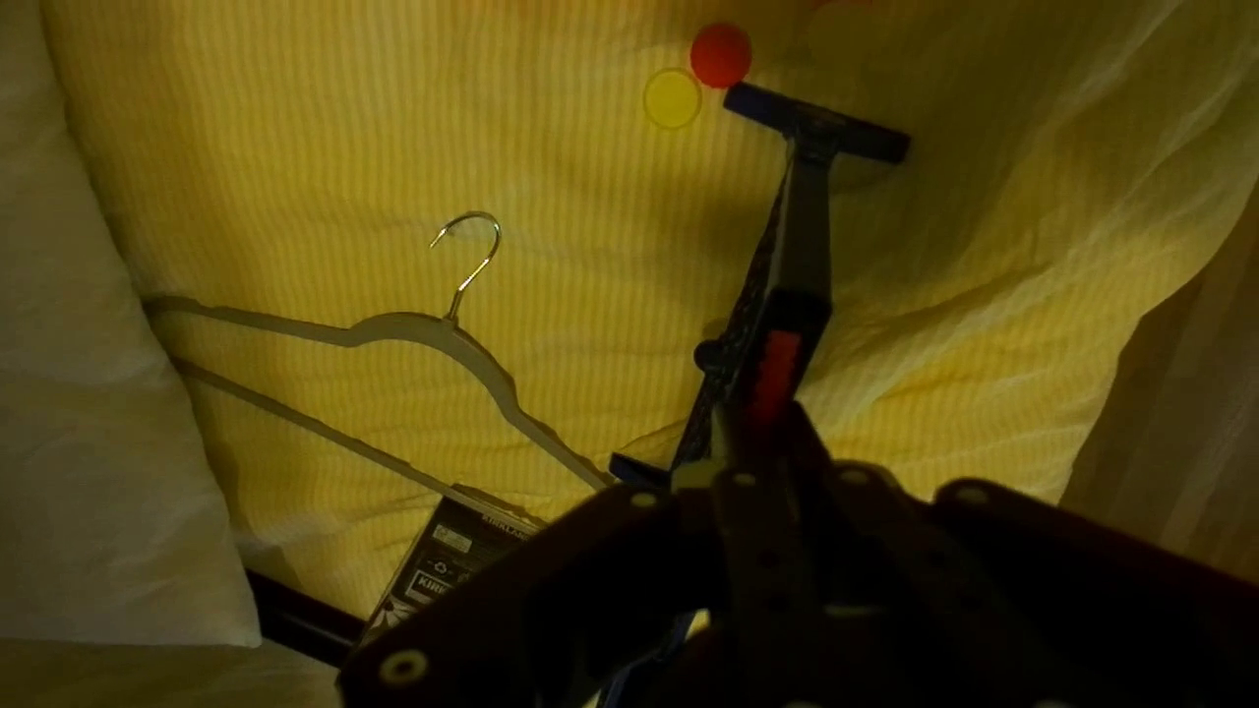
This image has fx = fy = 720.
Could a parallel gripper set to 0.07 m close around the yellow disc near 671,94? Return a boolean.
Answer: True
